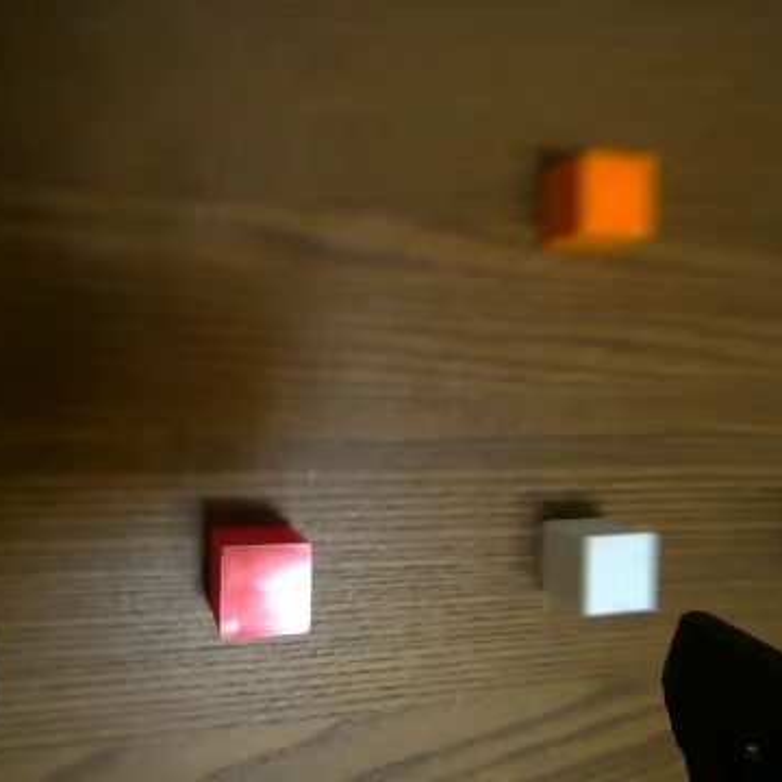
### Which way does the red cube at pixel (259, 555) need to move, left or right, to be horizontally centred in the photo?
[1] right [2] left
1

### Where is the red cube at pixel (259, 555) relative to the orange cube at pixel (602, 183) in the image, left or right?
[1] left [2] right
1

### To get the orange cube at pixel (602, 183) onto the red cube at pixel (259, 555), is the required image direction down or up?
[1] down [2] up
1

